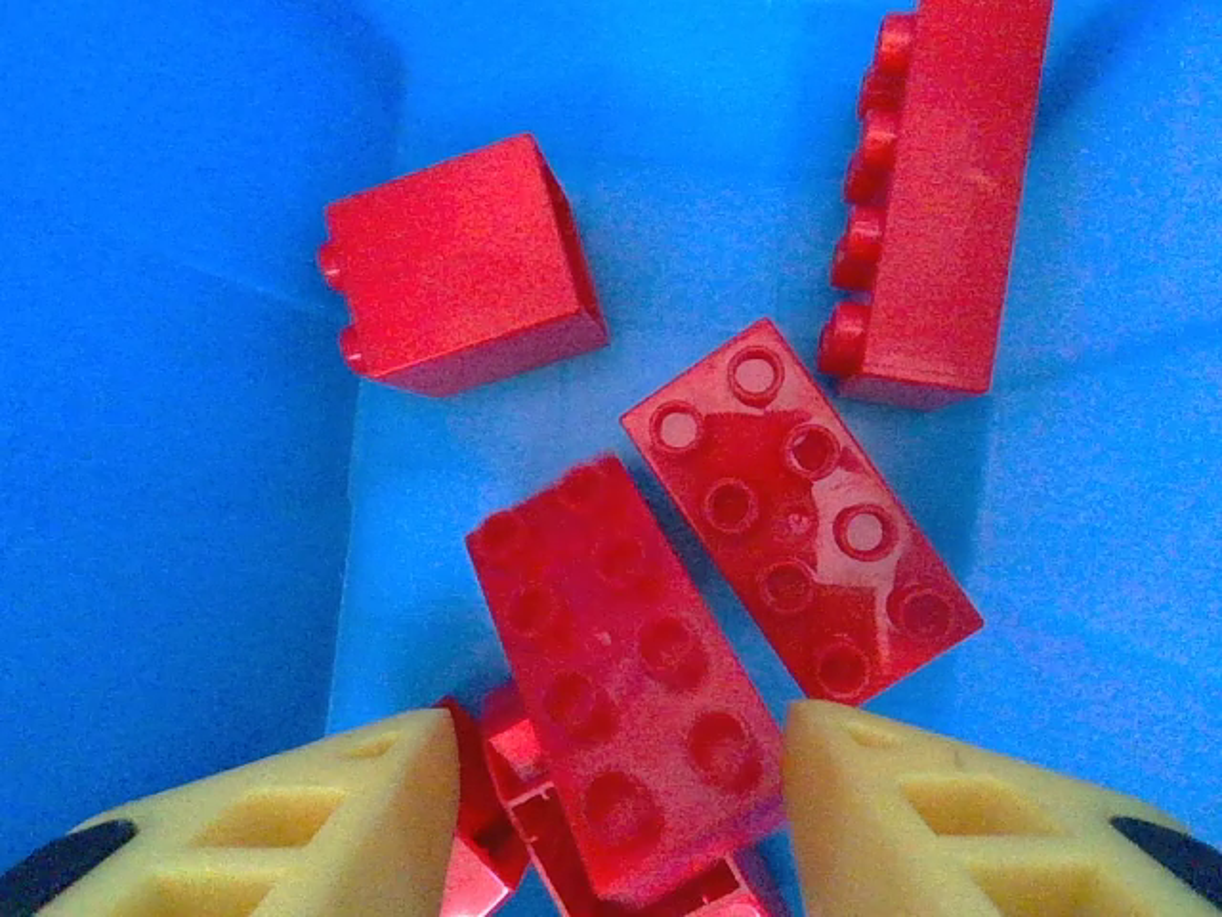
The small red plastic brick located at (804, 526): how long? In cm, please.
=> 6.3
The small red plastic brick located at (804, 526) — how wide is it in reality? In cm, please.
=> 3.1
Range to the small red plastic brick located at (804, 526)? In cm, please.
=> 12.6
